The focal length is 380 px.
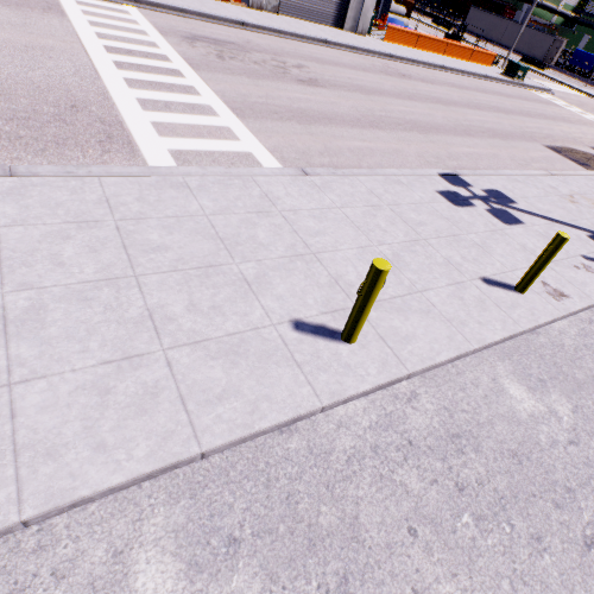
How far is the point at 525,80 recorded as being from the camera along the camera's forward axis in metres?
34.4

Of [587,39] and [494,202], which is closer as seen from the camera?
[494,202]

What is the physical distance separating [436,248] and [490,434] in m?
3.81

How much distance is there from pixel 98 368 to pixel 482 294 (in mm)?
5752

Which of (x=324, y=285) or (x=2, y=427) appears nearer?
(x=2, y=427)

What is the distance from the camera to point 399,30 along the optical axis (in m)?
28.8

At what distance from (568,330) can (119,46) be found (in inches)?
577

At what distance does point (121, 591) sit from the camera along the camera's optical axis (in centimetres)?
264

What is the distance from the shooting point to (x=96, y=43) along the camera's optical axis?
40.9ft

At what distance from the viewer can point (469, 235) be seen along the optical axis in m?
7.89

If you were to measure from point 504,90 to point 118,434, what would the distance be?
1322 inches

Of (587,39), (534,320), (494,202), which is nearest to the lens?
(534,320)

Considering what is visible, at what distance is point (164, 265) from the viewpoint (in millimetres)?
5119

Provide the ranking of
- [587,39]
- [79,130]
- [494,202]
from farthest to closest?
1. [587,39]
2. [494,202]
3. [79,130]

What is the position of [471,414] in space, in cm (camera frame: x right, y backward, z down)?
(216, -449, 145)

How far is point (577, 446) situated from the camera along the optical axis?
4.45m

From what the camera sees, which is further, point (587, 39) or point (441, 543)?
point (587, 39)

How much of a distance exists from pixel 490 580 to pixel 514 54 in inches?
2871

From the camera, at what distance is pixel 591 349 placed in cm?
605

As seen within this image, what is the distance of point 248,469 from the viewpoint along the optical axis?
3.46 metres

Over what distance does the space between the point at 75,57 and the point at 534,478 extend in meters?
13.9

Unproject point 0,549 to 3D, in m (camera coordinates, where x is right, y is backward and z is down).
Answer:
(-2.09, -2.70, 1.79)

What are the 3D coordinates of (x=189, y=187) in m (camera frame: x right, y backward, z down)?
(-1.81, -6.77, -1.85)
